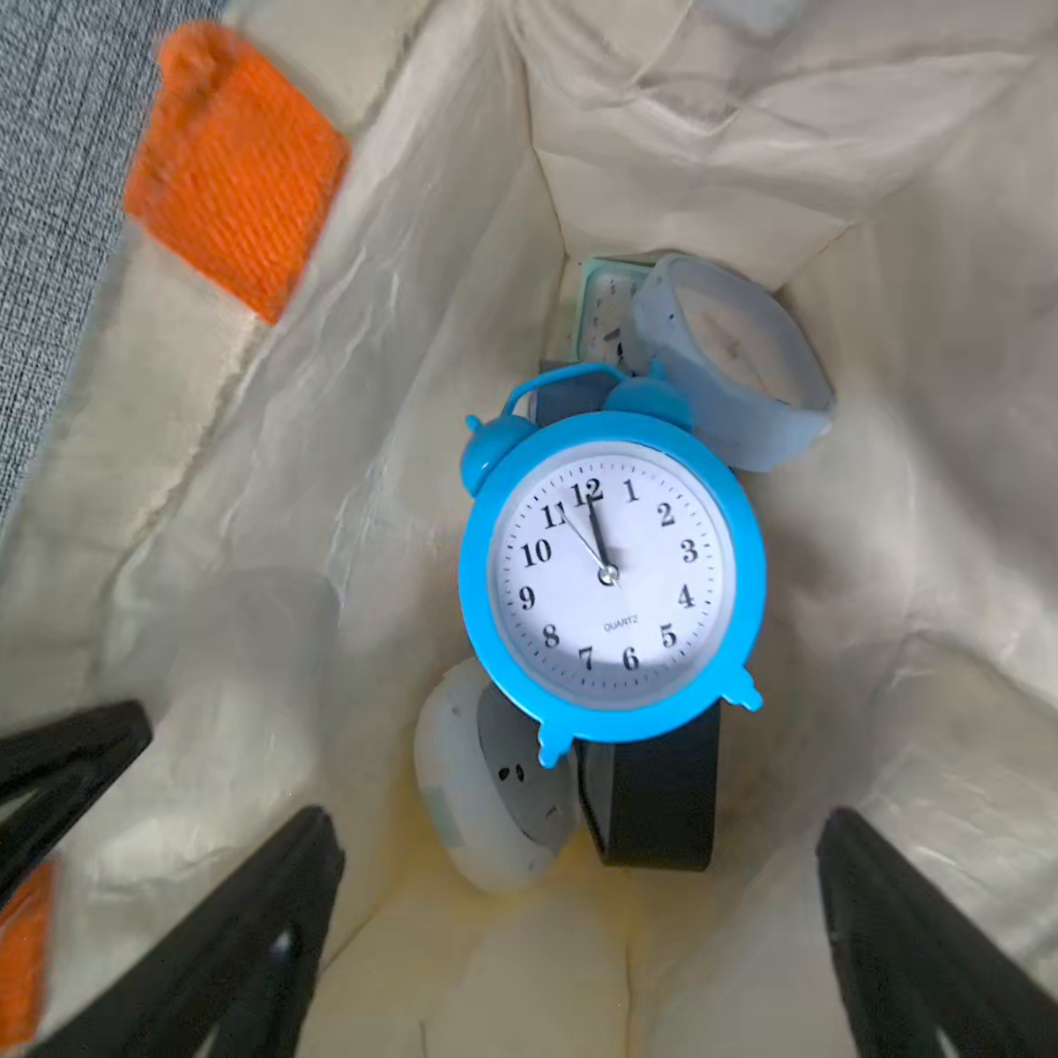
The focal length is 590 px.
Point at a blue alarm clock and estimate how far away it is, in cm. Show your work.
Location: (611, 541)
Opposite edges: (459, 594), (752, 512)
Span in the image = sqrt((752 - 459)**2 + (594 - 512)**2) = 304 px
True span ~ 8.2 cm
Distance = focal length * true span / span in the image = 590 * 8.2 / 304 = 15.9 cm
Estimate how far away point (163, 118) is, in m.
0.094
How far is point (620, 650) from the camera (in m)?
0.164
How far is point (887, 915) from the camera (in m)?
0.077
